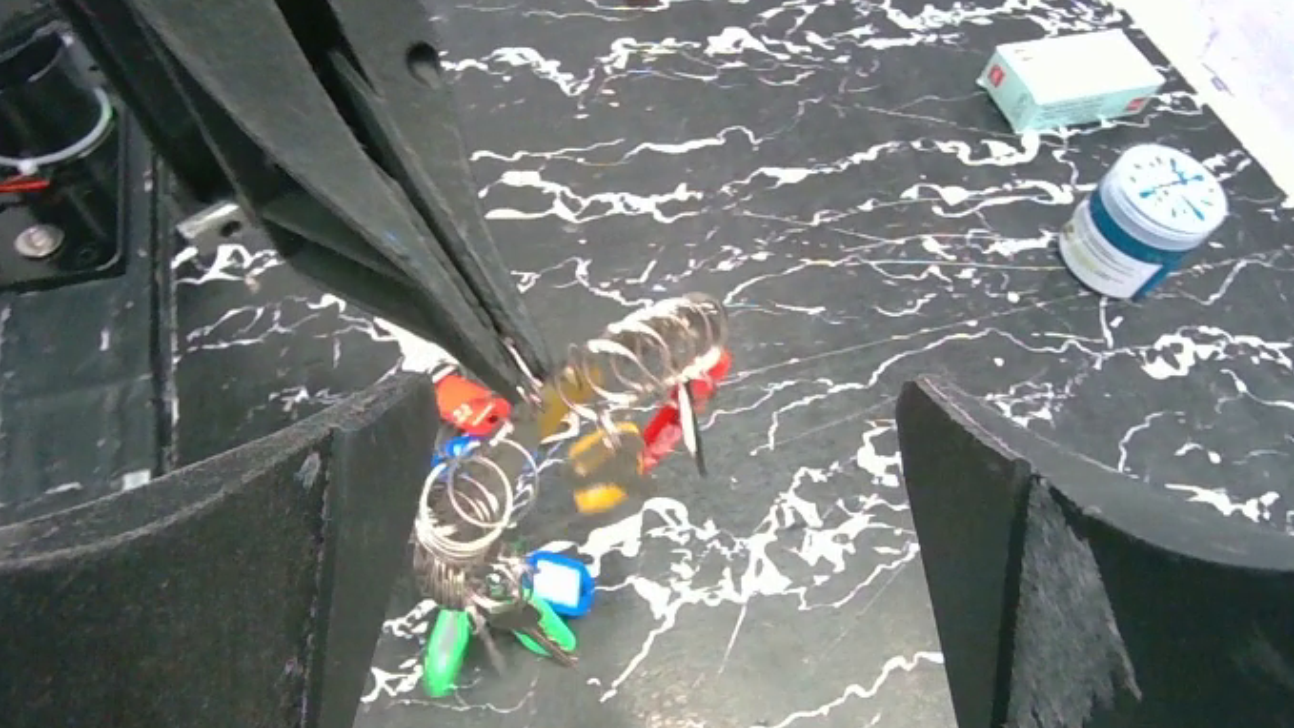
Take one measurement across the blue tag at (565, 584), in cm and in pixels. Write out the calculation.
Real size: about 2.5 cm
Endpoints: (532, 584), (593, 584)
Size in pixels = 593 - 532 = 61 px
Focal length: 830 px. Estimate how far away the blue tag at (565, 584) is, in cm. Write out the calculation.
Distance from the camera = focal length * real size / size in pixels = 830 * 2.5 / 61 = 34.0 cm
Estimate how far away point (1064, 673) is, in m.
0.083
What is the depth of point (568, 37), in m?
0.560
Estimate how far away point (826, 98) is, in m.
0.563
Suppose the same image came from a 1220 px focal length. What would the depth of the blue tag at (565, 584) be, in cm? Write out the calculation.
Distance from the camera = focal length * real size / size in pixels = 1220 * 2.5 / 61 = 50.0 cm
